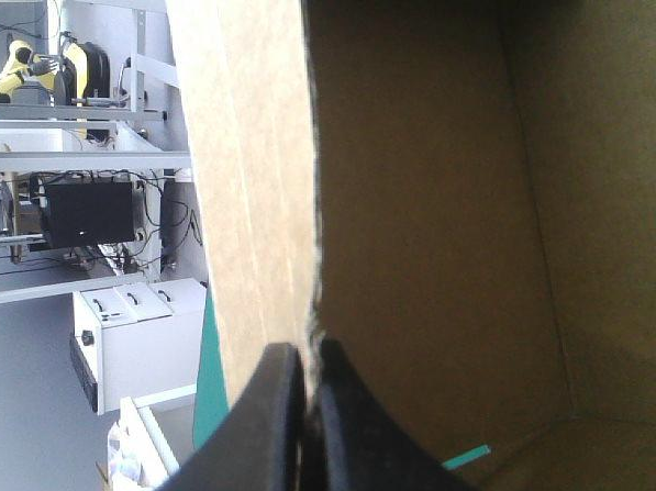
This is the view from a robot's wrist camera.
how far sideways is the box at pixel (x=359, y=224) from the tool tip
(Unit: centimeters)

Right 2.0 cm

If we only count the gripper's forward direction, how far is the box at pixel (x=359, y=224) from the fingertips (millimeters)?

80 mm

